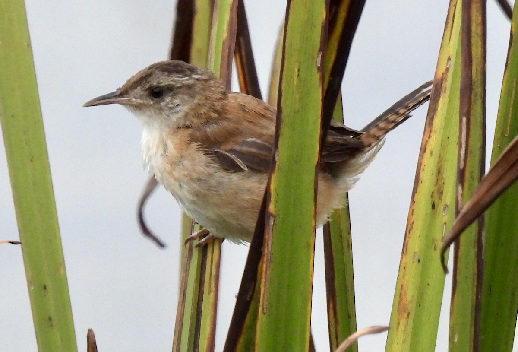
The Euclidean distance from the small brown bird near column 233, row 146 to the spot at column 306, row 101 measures 0.104 m.
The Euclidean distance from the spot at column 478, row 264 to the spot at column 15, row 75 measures 0.115 m.
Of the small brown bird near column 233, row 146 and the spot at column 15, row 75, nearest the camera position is the spot at column 15, row 75.
